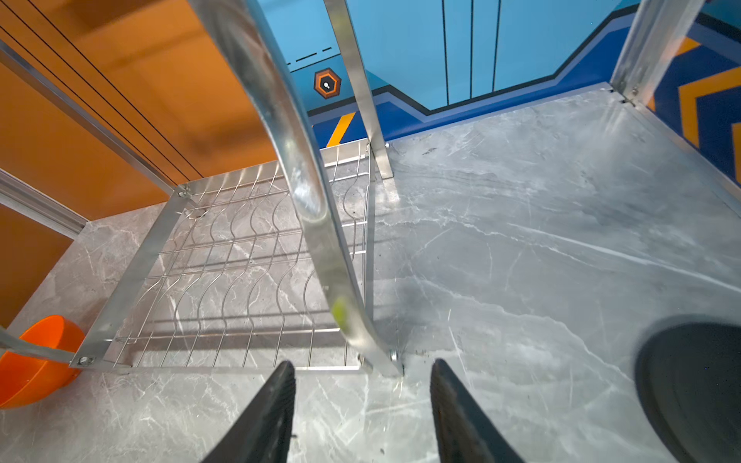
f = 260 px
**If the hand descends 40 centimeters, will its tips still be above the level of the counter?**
no

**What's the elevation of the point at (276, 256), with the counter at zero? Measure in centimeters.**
roughly 0.0 centimeters

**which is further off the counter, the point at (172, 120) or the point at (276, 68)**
the point at (276, 68)

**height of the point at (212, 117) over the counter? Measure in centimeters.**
roughly 12.0 centimeters

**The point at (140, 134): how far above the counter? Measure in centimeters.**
roughly 13.4 centimeters

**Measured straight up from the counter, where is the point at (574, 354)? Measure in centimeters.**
roughly 0.0 centimeters

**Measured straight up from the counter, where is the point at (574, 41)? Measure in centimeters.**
roughly 5.5 centimeters

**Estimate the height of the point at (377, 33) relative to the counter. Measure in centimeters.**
roughly 15.0 centimeters

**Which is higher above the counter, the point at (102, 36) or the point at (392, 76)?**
the point at (102, 36)

